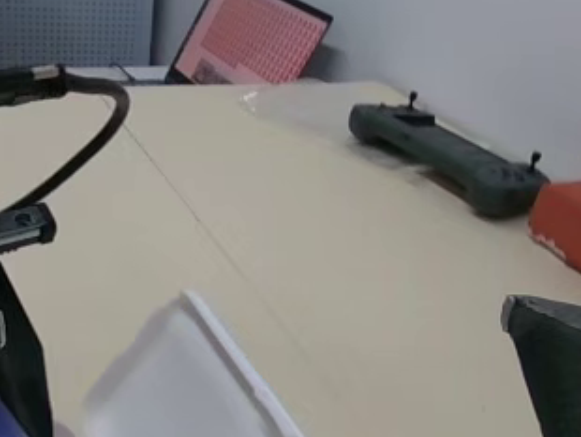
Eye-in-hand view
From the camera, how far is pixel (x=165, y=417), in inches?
Around 12.2 in.

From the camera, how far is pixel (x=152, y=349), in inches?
Around 13.3 in.

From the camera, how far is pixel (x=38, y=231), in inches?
Around 10.1 in.

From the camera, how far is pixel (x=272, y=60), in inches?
Around 42.8 in.

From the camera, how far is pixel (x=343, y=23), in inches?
Around 41.5 in.

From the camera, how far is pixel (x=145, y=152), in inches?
Around 27.4 in.

